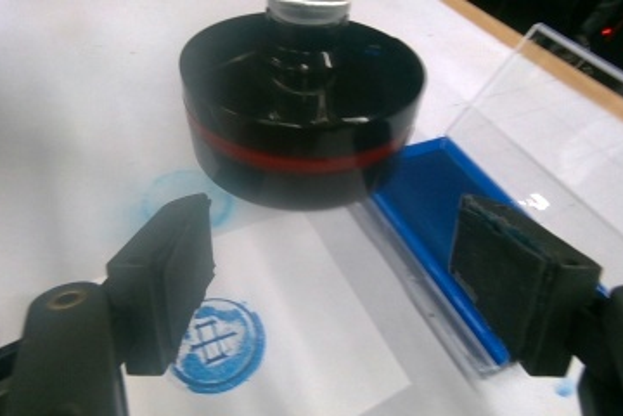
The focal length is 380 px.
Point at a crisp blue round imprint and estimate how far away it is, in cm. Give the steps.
Location: (220, 344)
Opposite edges: (203, 392), (243, 304)
Size in pixels = sqrt((243 - 203)^2 + (392 - 304)^2) = 97 px
Actual size: about 4.0 cm
Distance from the camera = focal length * actual size / size in pixels = 380 * 4.0 / 97 = 15.7 cm
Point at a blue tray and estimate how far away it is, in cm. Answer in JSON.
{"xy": [436, 226], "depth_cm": 20.8}
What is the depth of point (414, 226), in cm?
20.6
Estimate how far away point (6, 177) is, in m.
0.206
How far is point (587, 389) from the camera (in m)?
0.065
